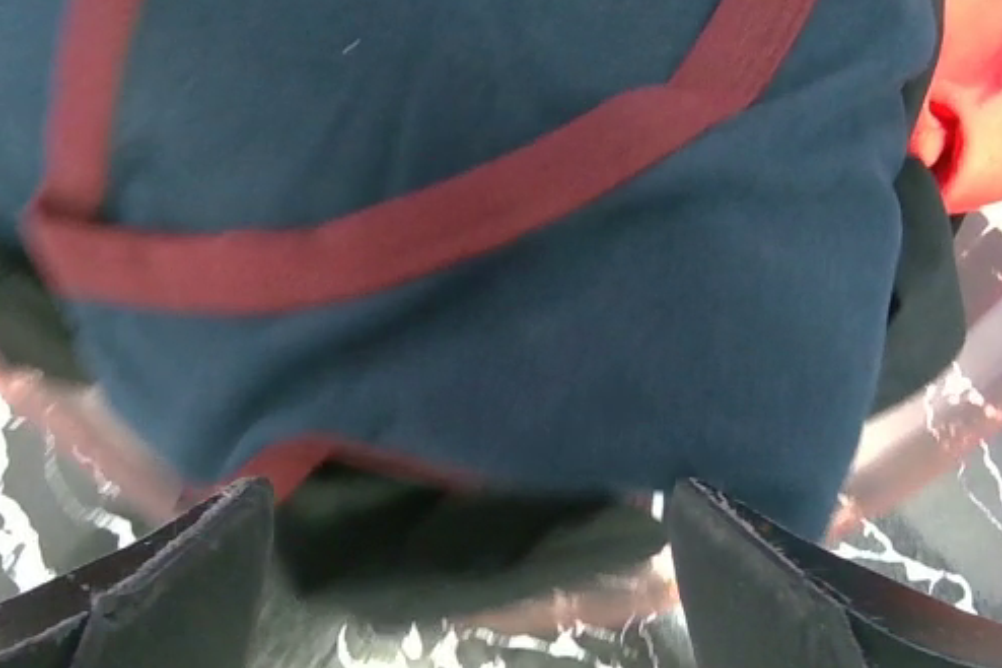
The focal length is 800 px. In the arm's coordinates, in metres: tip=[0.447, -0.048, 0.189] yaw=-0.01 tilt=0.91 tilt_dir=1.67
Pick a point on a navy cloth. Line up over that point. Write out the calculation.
Navy cloth: at (335, 57)
Spot straight below the gripper: (477, 492)
Error right in the image ≈ -0.029 m
Error up in the image ≈ 0.093 m
Image right, in the arm's axes = (cos(yaw), sin(yaw)) = (cos(-0.01), sin(-0.01)) = (1.000, -0.010)
Image up, in the arm's axes = (-sin(yaw), cos(yaw)) = (0.010, 1.000)
Move = error right · image right + error up · image up = -0.029 · (1.000, -0.010) + 0.093 · (0.010, 1.000) = (-0.028, 0.093) m
Goal = tip + move = (0.447, -0.048) + (-0.028, 0.093) = (0.419, 0.045) m
Length of the move = √((-0.028)² + 0.093²) = 0.097 m
Lined up before moving (within 0.02 m)? 0.097 ≥ 0.02, so no
